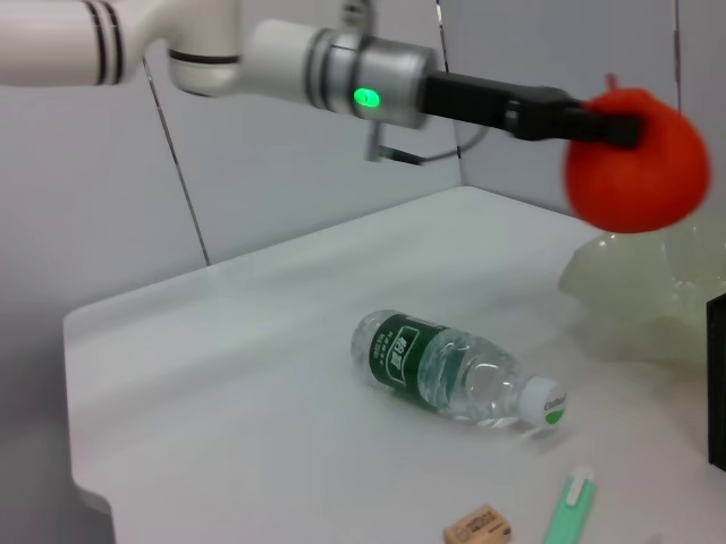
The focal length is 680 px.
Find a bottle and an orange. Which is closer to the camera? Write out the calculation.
Bottle: at (455, 373), depth ≈ 48.3 cm
Orange: at (636, 170), depth ≈ 43.4 cm
Depths: 43.4 < 48.3
Closer to the camera: orange
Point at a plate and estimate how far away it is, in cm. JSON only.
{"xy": [641, 302], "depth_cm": 60.5}
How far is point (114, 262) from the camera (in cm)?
88.3
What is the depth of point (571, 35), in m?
0.756
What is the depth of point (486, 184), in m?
1.010
